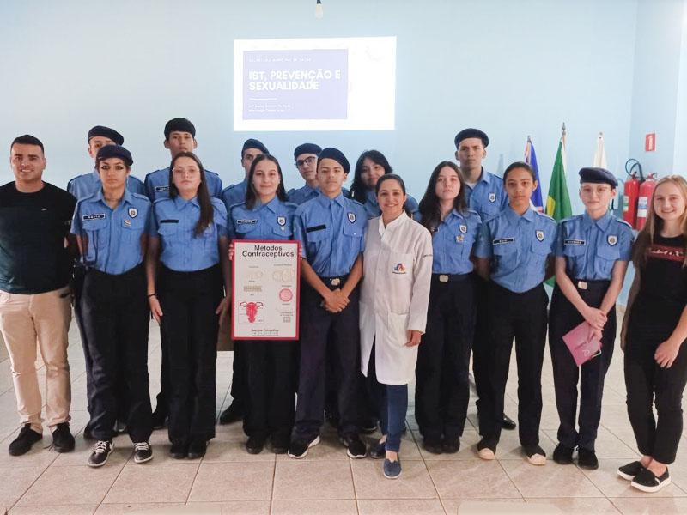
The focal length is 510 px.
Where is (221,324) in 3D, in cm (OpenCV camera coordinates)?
(-68, 37, 283)

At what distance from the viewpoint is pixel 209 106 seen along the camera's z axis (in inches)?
237

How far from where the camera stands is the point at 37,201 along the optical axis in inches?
108

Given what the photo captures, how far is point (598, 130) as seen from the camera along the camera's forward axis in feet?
19.6

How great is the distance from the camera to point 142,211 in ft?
8.79

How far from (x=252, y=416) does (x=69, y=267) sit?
1323mm

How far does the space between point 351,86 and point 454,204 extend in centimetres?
344

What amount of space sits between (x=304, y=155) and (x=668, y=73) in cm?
430

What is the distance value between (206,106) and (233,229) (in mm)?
3725

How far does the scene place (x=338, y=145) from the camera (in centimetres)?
589

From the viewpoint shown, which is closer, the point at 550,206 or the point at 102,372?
the point at 102,372

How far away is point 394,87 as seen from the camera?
5.86m

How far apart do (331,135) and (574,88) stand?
285 cm

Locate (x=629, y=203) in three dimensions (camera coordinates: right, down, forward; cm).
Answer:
(321, -60, 575)

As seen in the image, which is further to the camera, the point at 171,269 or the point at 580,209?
the point at 580,209

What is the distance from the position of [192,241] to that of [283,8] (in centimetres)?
422

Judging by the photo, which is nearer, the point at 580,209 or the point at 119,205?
the point at 119,205

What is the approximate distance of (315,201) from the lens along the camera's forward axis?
109 inches

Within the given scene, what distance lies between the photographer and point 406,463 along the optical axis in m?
2.74

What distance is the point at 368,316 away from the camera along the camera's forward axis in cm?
271

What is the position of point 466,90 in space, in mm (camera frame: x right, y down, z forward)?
(1424, -1930, 5914)
